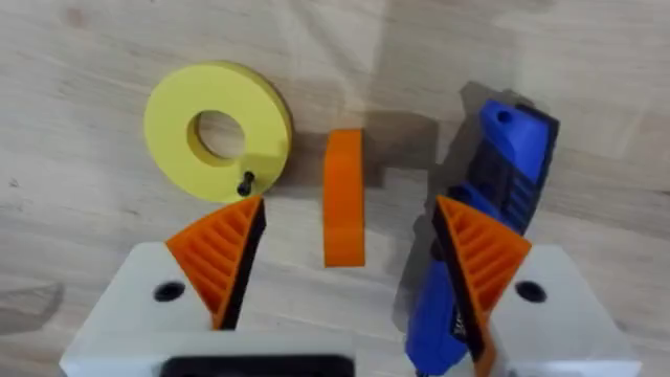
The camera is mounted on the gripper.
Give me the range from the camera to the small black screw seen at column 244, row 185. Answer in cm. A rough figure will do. approx. 24 centimetres
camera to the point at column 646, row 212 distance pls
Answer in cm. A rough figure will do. approx. 26 centimetres
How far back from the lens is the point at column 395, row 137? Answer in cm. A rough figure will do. approx. 25 centimetres
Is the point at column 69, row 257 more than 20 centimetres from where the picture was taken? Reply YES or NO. YES
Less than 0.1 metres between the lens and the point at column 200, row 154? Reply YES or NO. NO
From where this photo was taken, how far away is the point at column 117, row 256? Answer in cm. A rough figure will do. approx. 30 centimetres
